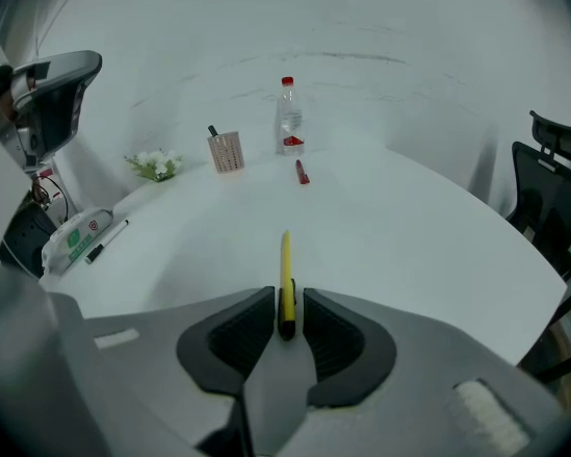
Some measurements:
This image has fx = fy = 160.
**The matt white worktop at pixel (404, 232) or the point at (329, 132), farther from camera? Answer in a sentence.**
Between the matt white worktop at pixel (404, 232) and the point at (329, 132), the more distant from the lens is the point at (329, 132).

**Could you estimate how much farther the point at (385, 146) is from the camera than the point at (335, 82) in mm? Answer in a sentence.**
Subtracting the depth of the point at (335, 82) from that of the point at (385, 146) gives 107 mm.

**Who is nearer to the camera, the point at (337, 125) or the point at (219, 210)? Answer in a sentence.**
Comparing how far the point at (337, 125) and the point at (219, 210) are from the camera, the nearer is the point at (219, 210).

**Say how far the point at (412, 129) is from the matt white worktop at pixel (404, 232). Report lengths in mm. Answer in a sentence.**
The matt white worktop at pixel (404, 232) lies at a distance from the point at (412, 129) of about 539 mm.

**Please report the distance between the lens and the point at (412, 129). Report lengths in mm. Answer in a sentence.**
Looking through the camera, the point at (412, 129) is about 403 mm away.

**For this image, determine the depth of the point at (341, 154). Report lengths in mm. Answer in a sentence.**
The distance between the lens and the point at (341, 154) is 412 mm.

